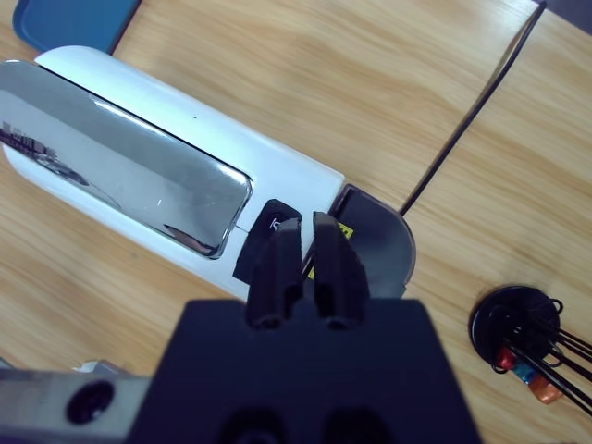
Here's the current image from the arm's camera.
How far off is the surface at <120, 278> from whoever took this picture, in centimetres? 39 cm
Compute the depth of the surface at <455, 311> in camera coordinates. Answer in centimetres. 36 cm
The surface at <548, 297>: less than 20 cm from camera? no
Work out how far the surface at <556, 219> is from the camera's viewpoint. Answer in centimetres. 33 cm
